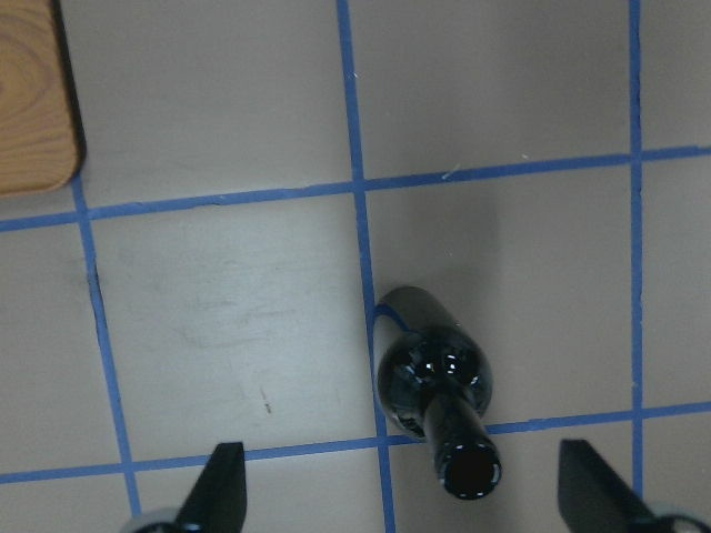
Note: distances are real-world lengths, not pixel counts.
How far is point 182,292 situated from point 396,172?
19.9 cm

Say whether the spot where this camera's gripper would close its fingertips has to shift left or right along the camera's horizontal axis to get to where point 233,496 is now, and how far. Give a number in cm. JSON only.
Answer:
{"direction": "left", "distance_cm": 4.5}

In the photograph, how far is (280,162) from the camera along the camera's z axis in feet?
1.321

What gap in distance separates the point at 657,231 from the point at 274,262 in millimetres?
313

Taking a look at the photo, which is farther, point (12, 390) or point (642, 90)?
point (12, 390)

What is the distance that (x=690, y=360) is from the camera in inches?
17.41

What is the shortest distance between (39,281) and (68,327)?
4.3 centimetres

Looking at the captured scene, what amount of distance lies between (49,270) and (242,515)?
357 millimetres

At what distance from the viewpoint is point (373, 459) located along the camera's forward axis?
1.494 feet

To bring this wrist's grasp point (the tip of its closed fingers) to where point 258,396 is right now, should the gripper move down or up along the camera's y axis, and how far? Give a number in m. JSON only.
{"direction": "down", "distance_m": 0.054}

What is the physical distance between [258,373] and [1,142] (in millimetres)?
270

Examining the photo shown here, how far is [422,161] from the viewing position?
15.93 inches

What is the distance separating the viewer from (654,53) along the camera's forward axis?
1.285ft

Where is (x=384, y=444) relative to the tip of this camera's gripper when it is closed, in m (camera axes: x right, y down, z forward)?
(0.010, 0.099, 0.292)

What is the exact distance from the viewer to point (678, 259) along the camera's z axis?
1.392ft

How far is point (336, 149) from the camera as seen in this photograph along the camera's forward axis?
0.401 meters

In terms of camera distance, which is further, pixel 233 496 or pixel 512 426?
pixel 512 426

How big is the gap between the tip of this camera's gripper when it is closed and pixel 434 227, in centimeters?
27.4

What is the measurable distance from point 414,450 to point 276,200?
9.79 inches

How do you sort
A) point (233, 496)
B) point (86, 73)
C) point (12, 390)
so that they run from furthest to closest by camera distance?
point (12, 390) → point (86, 73) → point (233, 496)

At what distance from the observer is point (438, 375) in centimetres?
27.6

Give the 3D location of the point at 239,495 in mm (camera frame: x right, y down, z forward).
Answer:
(-33, 63, 140)

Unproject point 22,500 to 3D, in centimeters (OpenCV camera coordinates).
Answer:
(-30.2, 21.1, 45.7)

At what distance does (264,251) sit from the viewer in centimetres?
41.7

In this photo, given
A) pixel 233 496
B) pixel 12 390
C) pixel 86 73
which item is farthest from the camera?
pixel 12 390

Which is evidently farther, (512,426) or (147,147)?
(512,426)

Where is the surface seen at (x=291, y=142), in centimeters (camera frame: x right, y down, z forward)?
(-5.3, -9.6, 40.0)
